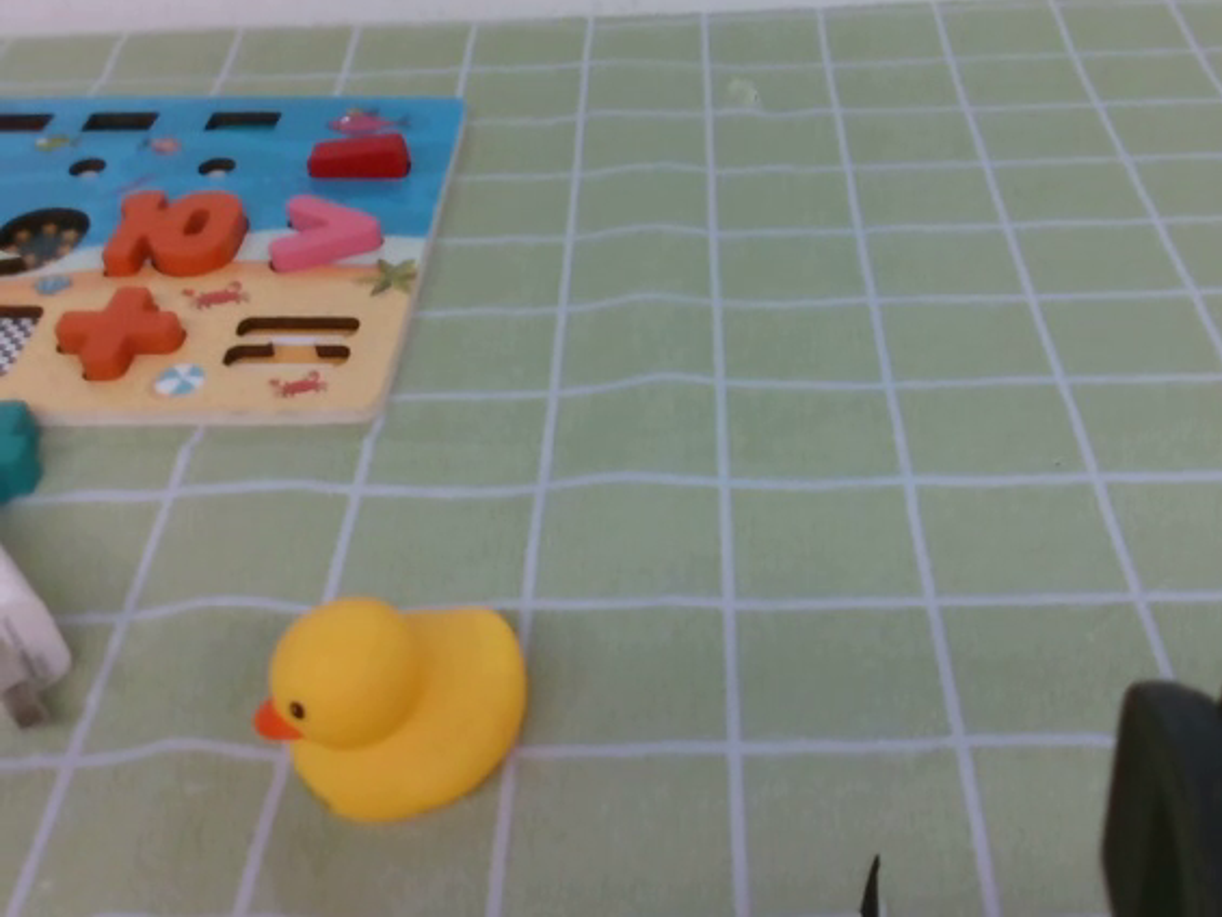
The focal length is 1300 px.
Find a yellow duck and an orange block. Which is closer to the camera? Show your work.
Yellow duck: pixel (396, 710), depth ~ 26.7 cm
Orange block: pixel (195, 234), depth ~ 41.1 cm
Comparison: 26.7 < 41.1
Closer: yellow duck
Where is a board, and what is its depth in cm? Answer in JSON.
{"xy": [195, 277], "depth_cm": 40.7}
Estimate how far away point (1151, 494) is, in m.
0.334
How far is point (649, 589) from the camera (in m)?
0.316
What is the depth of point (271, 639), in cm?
31.0
